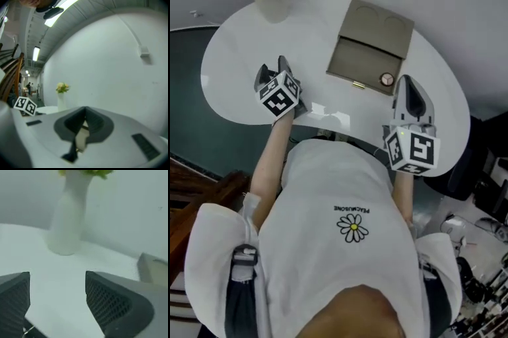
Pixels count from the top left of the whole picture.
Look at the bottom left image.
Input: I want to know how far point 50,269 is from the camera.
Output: around 27.5 centimetres
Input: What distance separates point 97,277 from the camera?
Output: around 9.5 centimetres
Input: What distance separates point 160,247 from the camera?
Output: around 43.9 centimetres
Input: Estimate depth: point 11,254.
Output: around 25.9 centimetres
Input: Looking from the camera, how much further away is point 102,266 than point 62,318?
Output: around 16.8 centimetres
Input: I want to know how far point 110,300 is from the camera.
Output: around 7.9 centimetres
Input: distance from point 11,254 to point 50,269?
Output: around 10.6 centimetres
